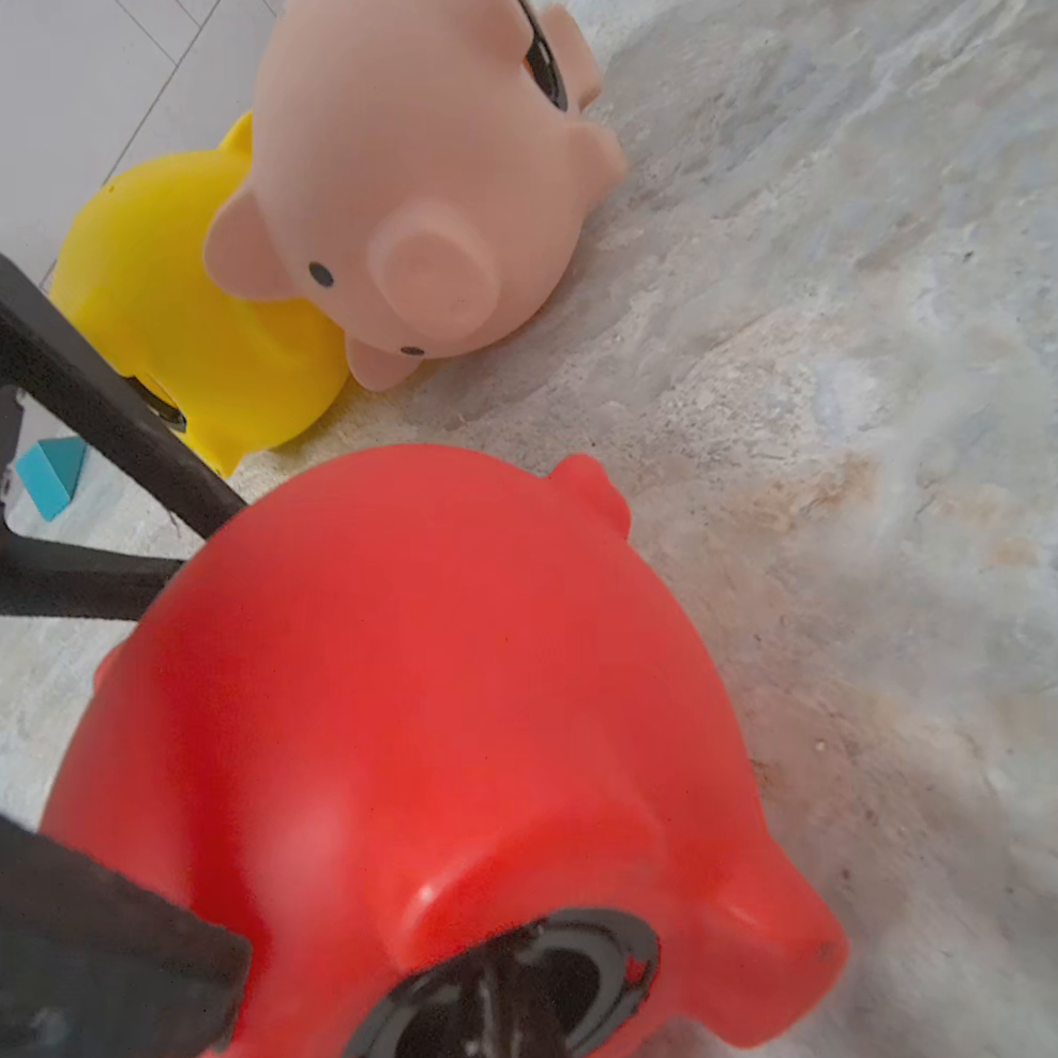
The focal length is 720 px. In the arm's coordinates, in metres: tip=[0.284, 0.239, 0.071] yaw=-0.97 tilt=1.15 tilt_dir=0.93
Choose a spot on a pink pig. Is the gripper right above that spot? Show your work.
Pink pig: at (434, 170)
Where the gripper would land: (501, 1003)
Error right in the picture: about -0.013 m
Error up in the picture: about 0.182 m
Picture right, in the arm's axes = (cos(yaw), sin(yaw)) = (cos(-0.97), sin(-0.97)) = (0.565, -0.825)
Picture up, in the arm's axes = (-sin(yaw), cos(yaw)) = (0.825, 0.565)
Move = error right * picture right + error up * picture up = -0.013 * (0.565, -0.825) + 0.182 * (0.825, 0.565) = (0.143, 0.114) m
Goal = tip + move = (0.284, 0.239) + (0.143, 0.114) = (0.427, 0.353) m
Length of the move = sqrt(0.143^2 + 0.114^2) = 0.183 m
Lined up (within 0.02 m)? 0.183 >= 0.02, so no
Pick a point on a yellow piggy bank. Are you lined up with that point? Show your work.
Yellow piggy bank: at (233, 367)
Where the gripper would land: (501, 1003)
Error right in the picture: about -0.116 m
Error up in the picture: about 0.191 m
Picture right, in the arm's axes = (cos(yaw), sin(yaw)) = (cos(-0.97), sin(-0.97)) = (0.565, -0.825)
Picture up, in the arm's axes = (-sin(yaw), cos(yaw)) = (0.825, 0.565)
Move = error right * picture right + error up * picture up = -0.116 * (0.565, -0.825) + 0.191 * (0.825, 0.565) = (0.092, 0.204) m
Goal = tip + move = (0.284, 0.239) + (0.092, 0.204) = (0.376, 0.443) m
Length of the move = sqrt(0.092^2 + 0.204^2) = 0.224 m
Lined up (within 0.02 m)? 0.224 >= 0.02, so no
